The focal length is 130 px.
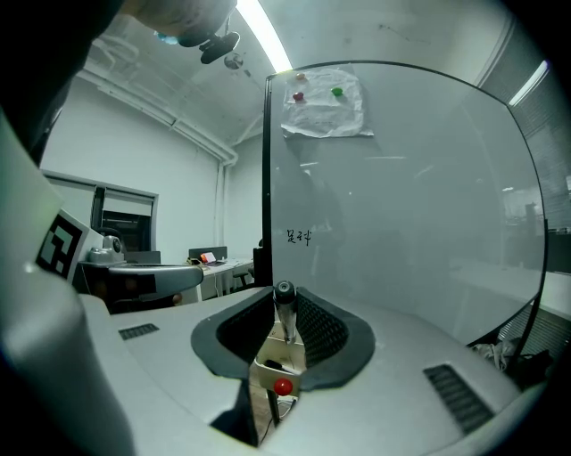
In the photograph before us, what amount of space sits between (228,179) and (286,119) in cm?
272.6

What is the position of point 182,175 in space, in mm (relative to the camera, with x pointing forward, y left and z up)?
(1813, 1683, 803)

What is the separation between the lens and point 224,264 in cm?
198.7

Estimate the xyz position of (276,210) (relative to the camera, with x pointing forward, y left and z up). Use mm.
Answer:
(280, 21, 30)

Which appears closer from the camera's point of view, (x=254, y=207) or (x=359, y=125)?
(x=359, y=125)

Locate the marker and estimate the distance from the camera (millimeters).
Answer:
[284, 314], 100 millimeters

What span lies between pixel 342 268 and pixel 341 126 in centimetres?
29.7

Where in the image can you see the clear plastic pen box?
(267,375)

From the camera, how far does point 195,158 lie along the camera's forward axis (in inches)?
79.77

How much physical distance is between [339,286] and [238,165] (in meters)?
2.980

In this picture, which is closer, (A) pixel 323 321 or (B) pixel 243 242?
(A) pixel 323 321

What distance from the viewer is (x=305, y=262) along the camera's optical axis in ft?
0.843

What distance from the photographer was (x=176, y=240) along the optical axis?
168.7 cm

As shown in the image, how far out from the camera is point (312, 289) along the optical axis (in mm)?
250

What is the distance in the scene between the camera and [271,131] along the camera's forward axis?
296 millimetres

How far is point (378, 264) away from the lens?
21.7 cm

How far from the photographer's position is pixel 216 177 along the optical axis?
96.97 inches

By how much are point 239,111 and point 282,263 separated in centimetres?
307.7

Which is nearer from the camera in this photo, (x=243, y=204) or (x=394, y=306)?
(x=394, y=306)
